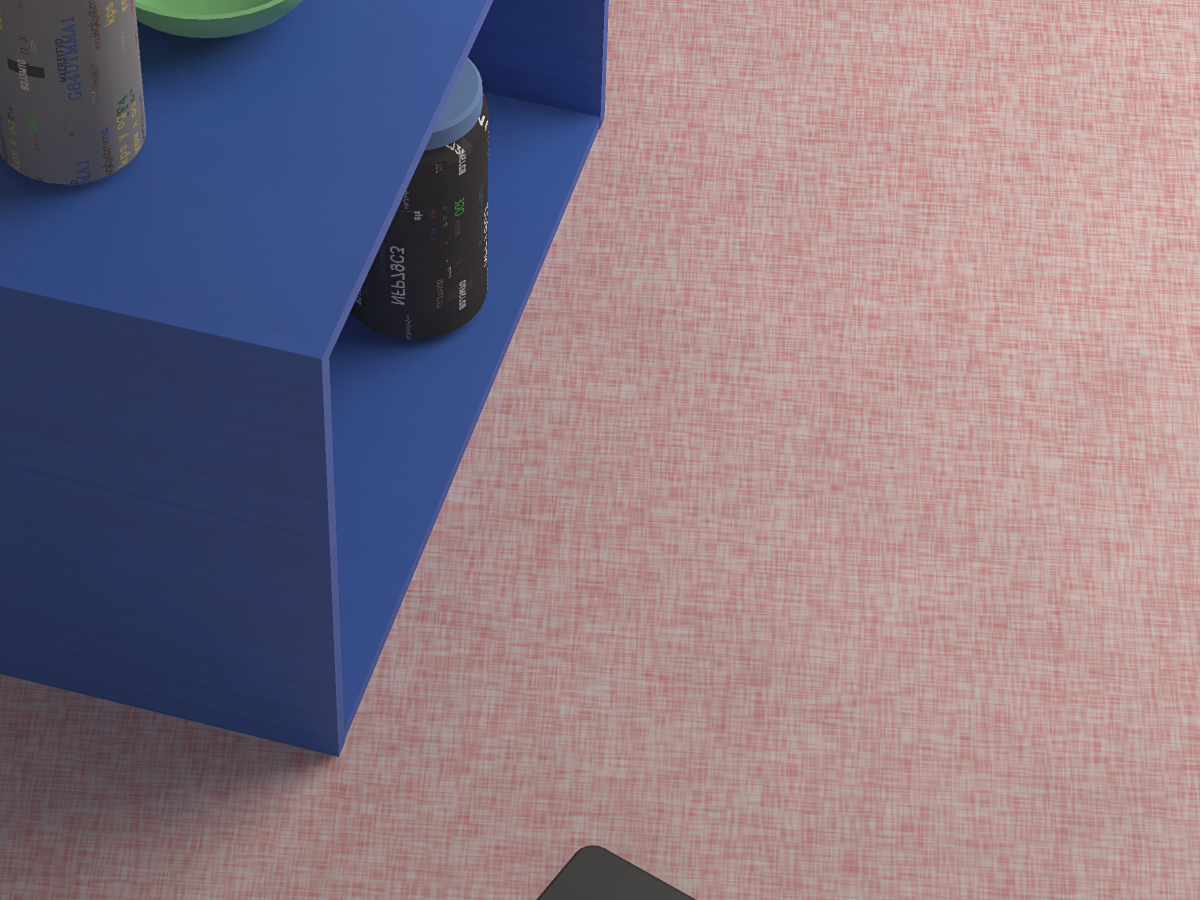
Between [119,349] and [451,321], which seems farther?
[451,321]

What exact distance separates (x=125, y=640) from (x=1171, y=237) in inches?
24.85

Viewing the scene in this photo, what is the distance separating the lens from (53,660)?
176.5 cm

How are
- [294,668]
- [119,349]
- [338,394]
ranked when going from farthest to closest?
[338,394] → [294,668] → [119,349]

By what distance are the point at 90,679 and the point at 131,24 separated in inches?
13.80

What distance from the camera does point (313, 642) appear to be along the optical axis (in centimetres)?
169.7

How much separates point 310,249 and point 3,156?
0.474 ft

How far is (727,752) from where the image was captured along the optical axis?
5.791 ft

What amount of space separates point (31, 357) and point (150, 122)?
0.403ft

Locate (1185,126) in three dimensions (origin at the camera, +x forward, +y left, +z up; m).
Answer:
(2.066, -0.327, 0.181)

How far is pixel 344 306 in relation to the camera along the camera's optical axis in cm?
157.4

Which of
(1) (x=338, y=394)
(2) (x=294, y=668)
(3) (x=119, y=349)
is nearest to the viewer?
(3) (x=119, y=349)

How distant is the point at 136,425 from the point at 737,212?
495 millimetres

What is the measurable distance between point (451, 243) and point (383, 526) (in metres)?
0.150

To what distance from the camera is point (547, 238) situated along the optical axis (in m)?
1.981

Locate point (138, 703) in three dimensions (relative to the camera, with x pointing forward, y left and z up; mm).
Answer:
(1771, 221, -121)

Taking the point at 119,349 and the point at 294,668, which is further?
the point at 294,668

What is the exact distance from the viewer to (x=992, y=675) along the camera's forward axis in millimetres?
1801

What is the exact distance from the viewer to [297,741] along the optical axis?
175.7cm

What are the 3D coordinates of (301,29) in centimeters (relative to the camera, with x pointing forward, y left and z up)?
(169.1, 13.6, 19.2)

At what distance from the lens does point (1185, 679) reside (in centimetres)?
180.2

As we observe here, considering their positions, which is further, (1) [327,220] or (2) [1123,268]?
(2) [1123,268]

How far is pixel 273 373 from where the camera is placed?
156.8cm
